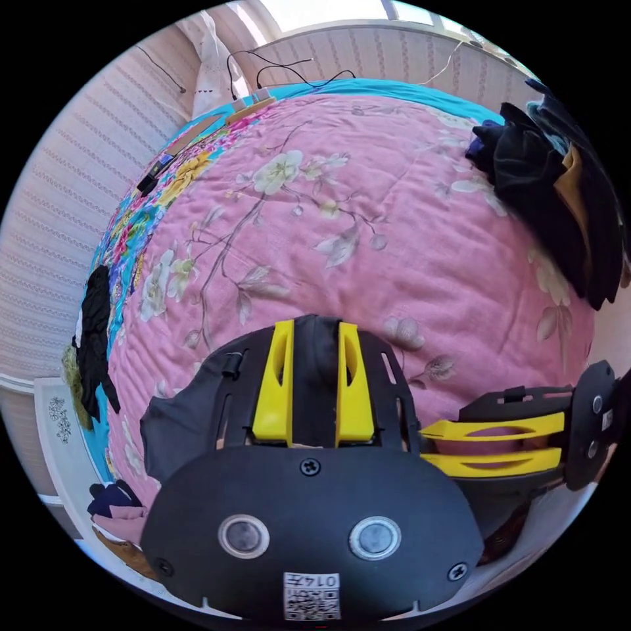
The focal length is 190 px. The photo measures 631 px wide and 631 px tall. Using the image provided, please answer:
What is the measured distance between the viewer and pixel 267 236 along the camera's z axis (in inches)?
7.77

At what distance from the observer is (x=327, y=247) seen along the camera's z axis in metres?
0.180

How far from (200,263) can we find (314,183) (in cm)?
18.2

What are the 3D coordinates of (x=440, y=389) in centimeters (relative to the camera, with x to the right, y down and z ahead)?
(10.1, 5.6, 12.8)

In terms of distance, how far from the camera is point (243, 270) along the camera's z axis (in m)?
0.195

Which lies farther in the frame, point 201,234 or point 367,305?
point 201,234

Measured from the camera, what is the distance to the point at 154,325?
0.226m

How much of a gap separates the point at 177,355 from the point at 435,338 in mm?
302

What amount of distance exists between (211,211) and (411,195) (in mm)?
282

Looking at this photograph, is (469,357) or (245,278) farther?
(245,278)

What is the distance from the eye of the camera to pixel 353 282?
16.7 cm

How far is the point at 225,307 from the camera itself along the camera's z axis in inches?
7.64

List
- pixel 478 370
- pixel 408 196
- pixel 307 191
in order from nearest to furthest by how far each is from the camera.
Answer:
pixel 478 370 < pixel 408 196 < pixel 307 191

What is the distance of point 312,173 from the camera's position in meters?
0.202

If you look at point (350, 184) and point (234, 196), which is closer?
point (350, 184)

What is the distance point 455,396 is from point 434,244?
14.0 centimetres

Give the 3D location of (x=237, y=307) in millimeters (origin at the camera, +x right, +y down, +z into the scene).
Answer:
(-89, -15, 191)

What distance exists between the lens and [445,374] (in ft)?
0.422

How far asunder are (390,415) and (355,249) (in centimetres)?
15.3

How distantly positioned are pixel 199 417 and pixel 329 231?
0.267m

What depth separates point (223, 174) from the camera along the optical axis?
0.258 metres

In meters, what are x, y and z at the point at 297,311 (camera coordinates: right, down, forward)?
(-0.021, -0.010, 0.177)

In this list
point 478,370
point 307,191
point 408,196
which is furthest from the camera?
point 307,191
